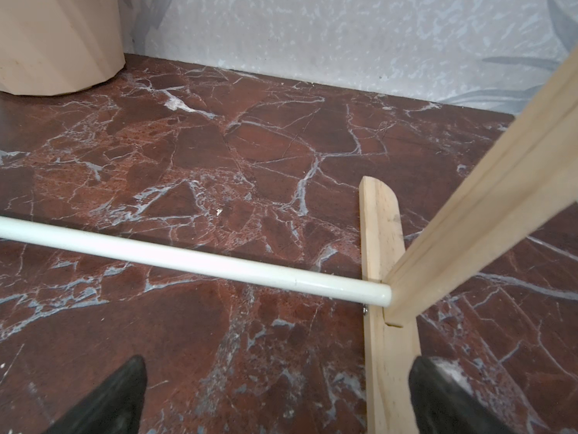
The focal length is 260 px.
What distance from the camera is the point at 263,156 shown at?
264 mm

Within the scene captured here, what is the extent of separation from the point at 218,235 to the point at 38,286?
0.119 metres

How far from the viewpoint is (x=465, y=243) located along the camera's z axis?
0.357ft

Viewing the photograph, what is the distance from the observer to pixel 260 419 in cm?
13.8

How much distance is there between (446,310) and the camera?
189 mm

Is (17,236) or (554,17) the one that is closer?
(17,236)

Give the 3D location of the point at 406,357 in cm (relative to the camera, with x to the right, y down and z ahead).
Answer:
(6.9, 7.7, 15.8)

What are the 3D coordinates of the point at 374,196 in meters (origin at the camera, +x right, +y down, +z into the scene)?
(0.073, -0.016, 0.230)

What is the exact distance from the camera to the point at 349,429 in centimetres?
14.1

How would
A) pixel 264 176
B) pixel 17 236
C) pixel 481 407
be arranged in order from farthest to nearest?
1. pixel 264 176
2. pixel 17 236
3. pixel 481 407

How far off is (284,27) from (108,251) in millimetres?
355

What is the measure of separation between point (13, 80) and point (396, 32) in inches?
17.87

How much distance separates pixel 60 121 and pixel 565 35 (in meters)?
0.599

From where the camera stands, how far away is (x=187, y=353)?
152 mm

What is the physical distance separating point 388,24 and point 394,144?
0.171 metres

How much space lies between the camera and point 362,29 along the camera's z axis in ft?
1.185

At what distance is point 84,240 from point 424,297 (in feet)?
0.673

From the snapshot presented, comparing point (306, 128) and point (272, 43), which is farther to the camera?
point (272, 43)

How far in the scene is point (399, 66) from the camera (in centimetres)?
38.9

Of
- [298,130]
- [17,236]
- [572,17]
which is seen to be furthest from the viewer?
[572,17]

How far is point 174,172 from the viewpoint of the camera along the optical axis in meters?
0.237

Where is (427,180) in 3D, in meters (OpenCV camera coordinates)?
(0.140, -0.034, 0.272)

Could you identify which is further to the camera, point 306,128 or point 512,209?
point 306,128
